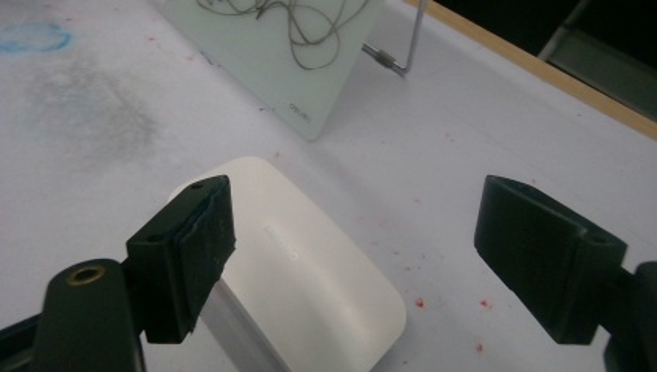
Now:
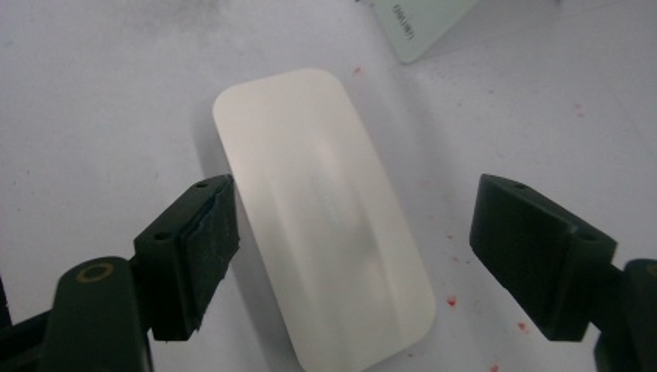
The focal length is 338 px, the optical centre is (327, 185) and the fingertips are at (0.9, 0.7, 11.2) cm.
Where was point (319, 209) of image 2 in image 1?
[278, 249]
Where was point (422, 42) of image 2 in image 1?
[318, 122]
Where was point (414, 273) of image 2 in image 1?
[375, 281]
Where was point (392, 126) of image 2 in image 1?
[319, 185]
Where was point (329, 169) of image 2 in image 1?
[279, 220]
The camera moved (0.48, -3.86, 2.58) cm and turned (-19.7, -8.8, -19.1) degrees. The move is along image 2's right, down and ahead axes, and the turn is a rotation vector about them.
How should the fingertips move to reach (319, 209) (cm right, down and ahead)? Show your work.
In image 1: (278, 249)
Lens distortion: small
Corrected for the turn = (278, 249) rotated by (19.7, 8.8, 19.1) degrees = (331, 123)
Disparity in y = 123 - 209 = -86 px
Pixels from centre = 123 - 185 = -62 px
Depth = (focal length × move down - pixels from centre × move ahead) / disparity = (338 × (-3.86) - (-62) × 2.58) / (-86) = (-1304.68 - (-159.96)) / (-86) = -1144.72 / (-86) = 13.3 cm
Right of the camera = (x - centre x) × depth / focal length = (319 - 327) × 13.3 / 338 = -0.3 cm
Down from the camera = (y - centre y) × depth / focal length = (209 - 185) × 13.3 / 338 = 0.9 cm
From the fingertips = (right, down, depth) - fingertips = (-0.3, 0.9, 13.3) - (0.9, 0.7, 11.2) = (-1.2, 0.2, 2.1) cm
Between the fingers? no
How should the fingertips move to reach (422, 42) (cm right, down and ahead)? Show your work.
In image 1: (318, 122)
Lens distortion: small
Corrected for the turn = (318, 122) rotated by (19.7, 8.8, 19.1) degrees = (418, -2)
Disparity in y = -2 - 42 = -44 px
Pixels from centre = -2 - 185 = -187 px
Depth = (focal length × move down - pixels from centre × move ahead) / disparity = (338 × (-3.86) - (-187) × 2.58) / (-44) = (-1304.68 - (-482.46)) / (-44) = -822.22 / (-44) = 18.7 cm
Right of the camera = (x - centre x) × depth / focal length = (422 - 327) × 18.7 / 338 = 5.3 cm
Down from the camera = (y - centre y) × depth / focal length = (42 - 185) × 18.7 / 338 = -7.9 cm
From the fingertips = (right, down, depth) - fingertips = (5.3, -7.9, 18.7) - (0.9, 0.7, 11.2) = (4.4, -8.6, 7.5) cm
Between the fingers? no
